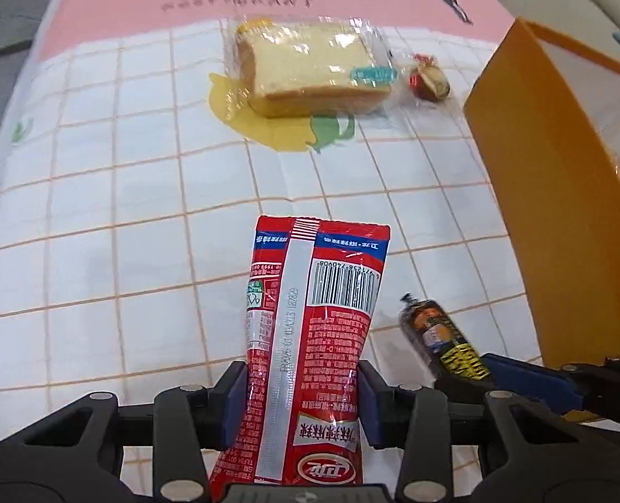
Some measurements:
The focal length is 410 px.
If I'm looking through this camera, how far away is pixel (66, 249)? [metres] 0.235
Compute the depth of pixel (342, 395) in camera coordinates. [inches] 5.5
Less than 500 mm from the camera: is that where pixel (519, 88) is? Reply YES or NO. YES
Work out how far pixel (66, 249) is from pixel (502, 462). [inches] 10.3
